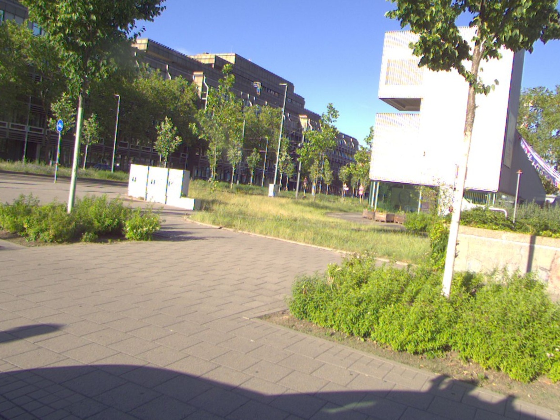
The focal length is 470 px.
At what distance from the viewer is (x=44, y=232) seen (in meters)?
7.95

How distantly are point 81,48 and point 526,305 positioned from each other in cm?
846

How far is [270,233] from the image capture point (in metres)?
11.6

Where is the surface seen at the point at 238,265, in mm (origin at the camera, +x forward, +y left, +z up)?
(7568, 639, -837)

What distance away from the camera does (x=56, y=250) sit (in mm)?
7426

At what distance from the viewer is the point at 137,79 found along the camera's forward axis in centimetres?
963

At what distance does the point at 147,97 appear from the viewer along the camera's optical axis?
75172 millimetres

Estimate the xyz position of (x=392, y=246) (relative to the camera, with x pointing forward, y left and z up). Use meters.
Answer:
(11.81, -2.88, -0.90)

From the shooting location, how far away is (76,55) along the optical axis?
905 cm

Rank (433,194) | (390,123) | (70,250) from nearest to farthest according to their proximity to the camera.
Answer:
(70,250), (433,194), (390,123)

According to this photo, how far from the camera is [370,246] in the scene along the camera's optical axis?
10864 millimetres

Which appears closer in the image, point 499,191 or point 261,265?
point 261,265

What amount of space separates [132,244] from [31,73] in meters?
58.1

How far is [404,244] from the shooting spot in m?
11.4

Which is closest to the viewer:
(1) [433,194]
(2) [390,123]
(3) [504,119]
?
(1) [433,194]

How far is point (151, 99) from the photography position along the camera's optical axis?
72.3m

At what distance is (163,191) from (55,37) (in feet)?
37.2

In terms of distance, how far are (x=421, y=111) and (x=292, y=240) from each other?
1000 inches

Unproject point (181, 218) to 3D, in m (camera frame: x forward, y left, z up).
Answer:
(13.97, 2.80, -0.23)

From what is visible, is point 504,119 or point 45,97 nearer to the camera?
point 504,119

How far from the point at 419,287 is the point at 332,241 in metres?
4.91

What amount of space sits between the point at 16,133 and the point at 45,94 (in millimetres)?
7662

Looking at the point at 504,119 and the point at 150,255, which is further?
the point at 504,119
